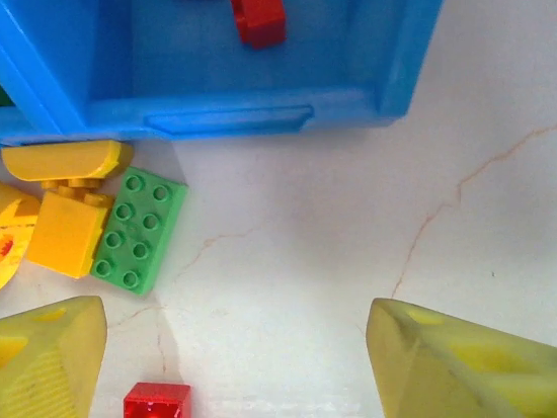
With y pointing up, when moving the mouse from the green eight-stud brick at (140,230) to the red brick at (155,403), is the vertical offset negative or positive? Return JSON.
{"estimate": "negative"}
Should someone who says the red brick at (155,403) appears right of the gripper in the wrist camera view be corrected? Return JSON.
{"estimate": "yes"}
